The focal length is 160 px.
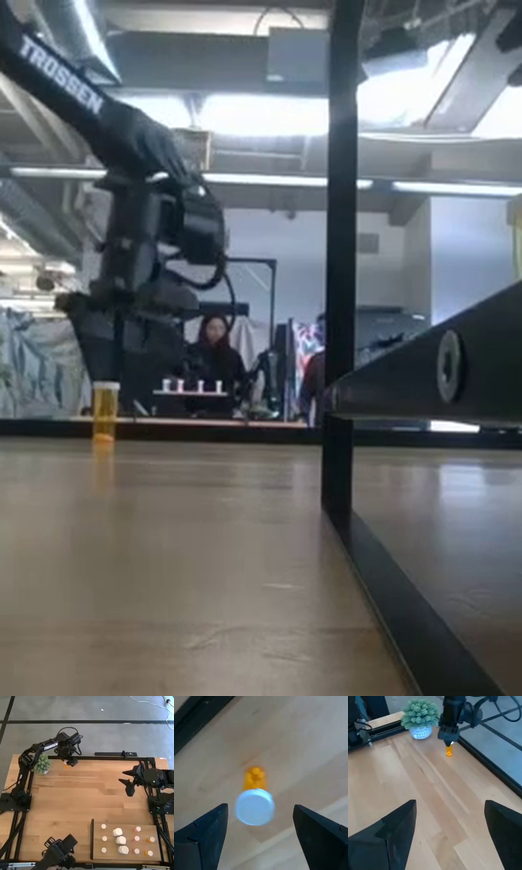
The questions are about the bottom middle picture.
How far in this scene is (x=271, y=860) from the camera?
0.222 metres

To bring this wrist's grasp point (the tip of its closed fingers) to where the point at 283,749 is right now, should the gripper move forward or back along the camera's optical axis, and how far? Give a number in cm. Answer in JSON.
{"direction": "forward", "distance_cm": 5.1}

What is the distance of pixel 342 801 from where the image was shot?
187 millimetres

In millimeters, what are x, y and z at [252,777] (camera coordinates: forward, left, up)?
(166, 10, 6)

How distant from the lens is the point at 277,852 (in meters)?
0.216

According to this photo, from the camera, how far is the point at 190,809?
7.28 inches

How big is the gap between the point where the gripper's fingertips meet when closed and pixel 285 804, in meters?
0.081

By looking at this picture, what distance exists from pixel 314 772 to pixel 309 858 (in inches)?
4.12

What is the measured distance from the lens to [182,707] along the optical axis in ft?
0.429

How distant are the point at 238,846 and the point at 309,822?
0.153 metres

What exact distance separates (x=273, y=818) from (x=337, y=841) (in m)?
0.131

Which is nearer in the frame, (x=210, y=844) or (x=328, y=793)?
(x=210, y=844)

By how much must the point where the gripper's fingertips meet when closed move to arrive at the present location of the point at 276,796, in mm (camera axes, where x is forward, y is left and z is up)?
(72, -17, 4)

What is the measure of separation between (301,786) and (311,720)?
0.068 meters

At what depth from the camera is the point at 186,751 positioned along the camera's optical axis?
6.21 inches

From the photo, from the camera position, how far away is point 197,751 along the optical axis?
0.158 metres

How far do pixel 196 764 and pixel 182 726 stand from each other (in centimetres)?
4.1

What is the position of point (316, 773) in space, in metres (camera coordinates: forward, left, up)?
(0.172, -0.058, 0.010)

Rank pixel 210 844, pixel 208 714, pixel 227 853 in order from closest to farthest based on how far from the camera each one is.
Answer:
1. pixel 210 844
2. pixel 208 714
3. pixel 227 853

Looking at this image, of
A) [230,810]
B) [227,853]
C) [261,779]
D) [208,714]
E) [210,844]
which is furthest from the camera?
[227,853]

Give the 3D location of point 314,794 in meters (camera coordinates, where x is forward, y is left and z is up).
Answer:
(0.182, -0.060, -0.013)

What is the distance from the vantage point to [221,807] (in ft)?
0.305

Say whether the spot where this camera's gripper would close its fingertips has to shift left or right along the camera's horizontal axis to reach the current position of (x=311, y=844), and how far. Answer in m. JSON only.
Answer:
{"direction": "right", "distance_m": 0.026}

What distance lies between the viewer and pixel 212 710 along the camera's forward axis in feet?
0.445

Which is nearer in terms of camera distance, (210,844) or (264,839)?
(210,844)

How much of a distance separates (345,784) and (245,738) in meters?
0.119

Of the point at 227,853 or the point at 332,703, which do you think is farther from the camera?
the point at 227,853
